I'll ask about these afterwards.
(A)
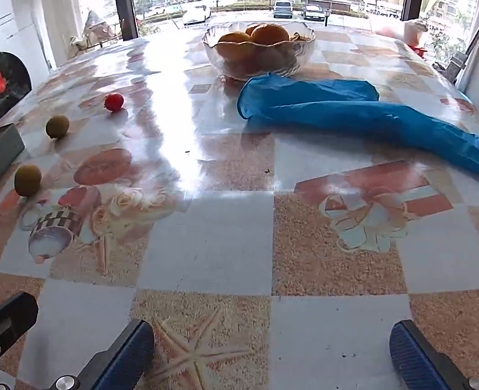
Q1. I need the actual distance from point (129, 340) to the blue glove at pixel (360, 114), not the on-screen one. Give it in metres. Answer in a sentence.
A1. The distance from point (129, 340) to the blue glove at pixel (360, 114) is 0.203 m.

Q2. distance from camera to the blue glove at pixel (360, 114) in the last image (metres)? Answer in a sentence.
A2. The blue glove at pixel (360, 114) in the last image sits 0.193 m from the camera.

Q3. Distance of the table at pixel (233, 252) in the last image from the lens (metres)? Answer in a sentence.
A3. The table at pixel (233, 252) in the last image lies at roughly 0.137 m from the camera.

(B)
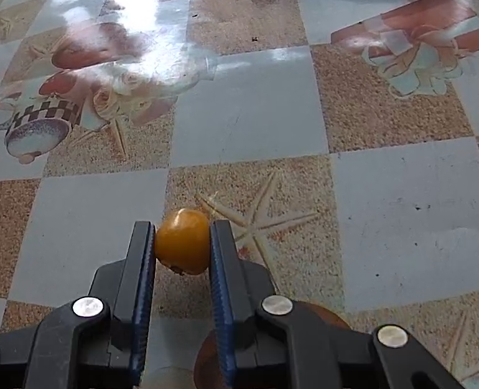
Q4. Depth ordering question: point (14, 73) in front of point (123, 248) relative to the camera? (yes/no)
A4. no

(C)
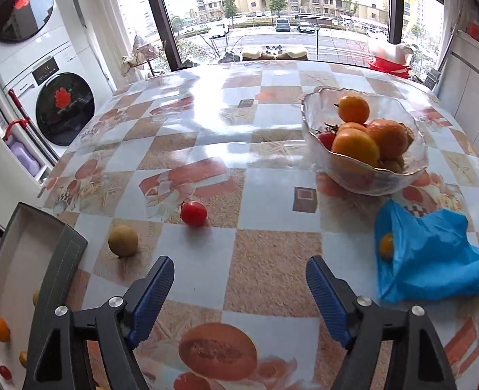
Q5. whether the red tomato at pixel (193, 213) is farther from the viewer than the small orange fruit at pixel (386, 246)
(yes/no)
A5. yes

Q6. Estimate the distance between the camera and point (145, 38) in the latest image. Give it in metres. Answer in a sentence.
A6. Point (145, 38) in the latest image is at a depth of 0.996 m.

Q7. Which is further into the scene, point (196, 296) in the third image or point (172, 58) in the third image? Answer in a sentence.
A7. Of the pair point (196, 296) in the third image and point (172, 58) in the third image, the one farther out is point (172, 58) in the third image.

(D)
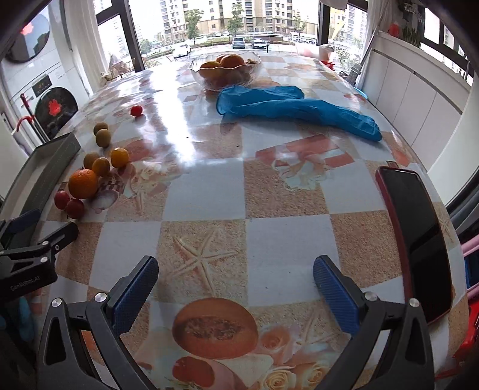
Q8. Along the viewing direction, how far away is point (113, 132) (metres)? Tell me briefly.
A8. Point (113, 132) lies at roughly 0.232 m from the camera.

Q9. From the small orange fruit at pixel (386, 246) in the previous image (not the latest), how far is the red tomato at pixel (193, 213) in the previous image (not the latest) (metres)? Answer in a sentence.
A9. Measured point to point, the small orange fruit at pixel (386, 246) in the previous image (not the latest) and the red tomato at pixel (193, 213) in the previous image (not the latest) are 0.149 m apart.

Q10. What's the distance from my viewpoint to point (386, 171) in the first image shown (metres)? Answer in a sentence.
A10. The distance between the lens and point (386, 171) in the first image shown is 0.172 m.

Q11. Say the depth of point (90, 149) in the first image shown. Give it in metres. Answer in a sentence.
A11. Looking through the camera, point (90, 149) in the first image shown is about 0.225 m away.

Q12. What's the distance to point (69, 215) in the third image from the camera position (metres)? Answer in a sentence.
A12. The distance between the lens and point (69, 215) in the third image is 0.206 m.

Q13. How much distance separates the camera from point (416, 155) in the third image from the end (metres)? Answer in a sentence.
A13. Along the camera's viewing axis, point (416, 155) in the third image from the end is 0.143 m out.

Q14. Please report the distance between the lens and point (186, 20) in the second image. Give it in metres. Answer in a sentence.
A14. Measured from the camera, point (186, 20) in the second image is 0.208 m away.

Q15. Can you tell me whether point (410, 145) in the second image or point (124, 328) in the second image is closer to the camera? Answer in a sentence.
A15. Between point (410, 145) in the second image and point (124, 328) in the second image, the lens is nearest to point (124, 328) in the second image.

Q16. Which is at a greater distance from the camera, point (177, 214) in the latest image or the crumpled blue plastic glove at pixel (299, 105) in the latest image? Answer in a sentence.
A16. In terms of distance to the camera, between point (177, 214) in the latest image and the crumpled blue plastic glove at pixel (299, 105) in the latest image the larger belongs to the crumpled blue plastic glove at pixel (299, 105) in the latest image.

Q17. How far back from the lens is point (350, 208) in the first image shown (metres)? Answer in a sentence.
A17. The distance between the lens and point (350, 208) in the first image shown is 0.151 m.

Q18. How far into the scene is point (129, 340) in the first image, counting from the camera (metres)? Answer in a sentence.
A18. Seen from the camera, point (129, 340) in the first image lies at a depth of 0.088 m.

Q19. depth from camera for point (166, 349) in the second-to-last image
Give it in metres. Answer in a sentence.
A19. The estimated depth of point (166, 349) in the second-to-last image from the camera is 0.111 m.

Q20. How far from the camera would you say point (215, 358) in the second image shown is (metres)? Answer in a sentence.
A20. The range from the camera to point (215, 358) in the second image shown is 0.119 m.

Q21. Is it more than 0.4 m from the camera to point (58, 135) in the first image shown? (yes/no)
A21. no

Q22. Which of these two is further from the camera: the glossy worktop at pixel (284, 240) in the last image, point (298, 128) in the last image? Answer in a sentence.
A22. Between the glossy worktop at pixel (284, 240) in the last image and point (298, 128) in the last image, the object deeper in the scene is point (298, 128) in the last image.

